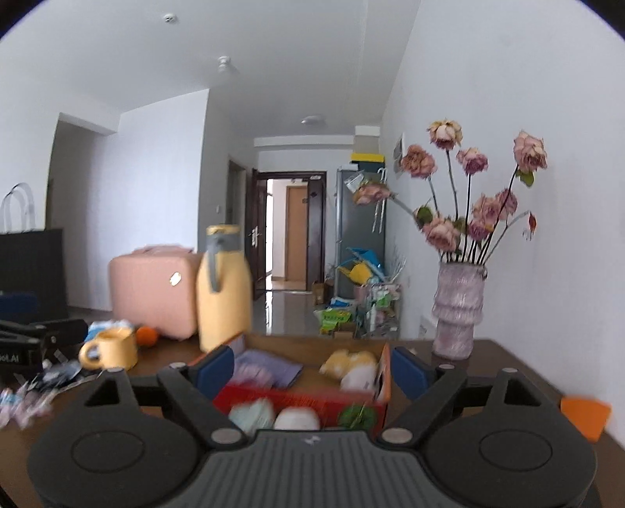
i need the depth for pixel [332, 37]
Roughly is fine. About 1.8 metres
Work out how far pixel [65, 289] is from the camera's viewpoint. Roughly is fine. About 0.5 metres
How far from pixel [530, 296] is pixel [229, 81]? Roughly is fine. About 3.2 metres
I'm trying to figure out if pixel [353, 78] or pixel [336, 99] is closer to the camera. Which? Pixel [353, 78]
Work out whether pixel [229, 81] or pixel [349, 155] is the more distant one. Pixel [349, 155]
